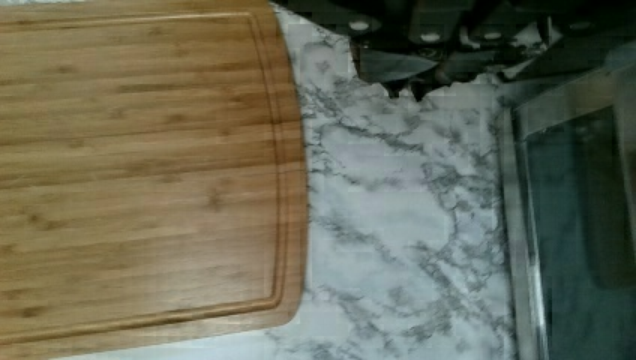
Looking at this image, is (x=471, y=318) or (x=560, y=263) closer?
(x=560, y=263)

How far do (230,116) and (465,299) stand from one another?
0.268 m

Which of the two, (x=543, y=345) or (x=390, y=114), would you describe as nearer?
(x=543, y=345)

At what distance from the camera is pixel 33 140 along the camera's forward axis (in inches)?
15.00

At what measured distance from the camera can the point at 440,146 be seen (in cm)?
44.4

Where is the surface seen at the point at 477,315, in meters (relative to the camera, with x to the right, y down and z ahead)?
(0.139, 0.128, 0.422)

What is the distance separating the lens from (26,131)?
0.381 meters

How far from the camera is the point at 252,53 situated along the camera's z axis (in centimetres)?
41.6

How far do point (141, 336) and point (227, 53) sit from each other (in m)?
0.248

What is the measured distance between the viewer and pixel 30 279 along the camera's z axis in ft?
1.197

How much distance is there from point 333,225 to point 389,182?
0.218ft

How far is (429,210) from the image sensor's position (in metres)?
0.432

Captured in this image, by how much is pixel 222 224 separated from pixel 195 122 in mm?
91

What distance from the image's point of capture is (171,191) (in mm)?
388

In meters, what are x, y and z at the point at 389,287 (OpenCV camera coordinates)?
(0.058, 0.101, 0.417)

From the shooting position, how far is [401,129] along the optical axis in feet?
1.450

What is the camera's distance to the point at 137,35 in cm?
40.4

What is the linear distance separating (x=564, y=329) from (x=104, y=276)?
0.372 meters

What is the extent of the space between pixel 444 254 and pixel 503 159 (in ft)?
0.328

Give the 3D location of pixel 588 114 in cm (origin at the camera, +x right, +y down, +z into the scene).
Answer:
(20.5, -4.7, 36.2)

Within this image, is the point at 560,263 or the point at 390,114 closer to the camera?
the point at 560,263
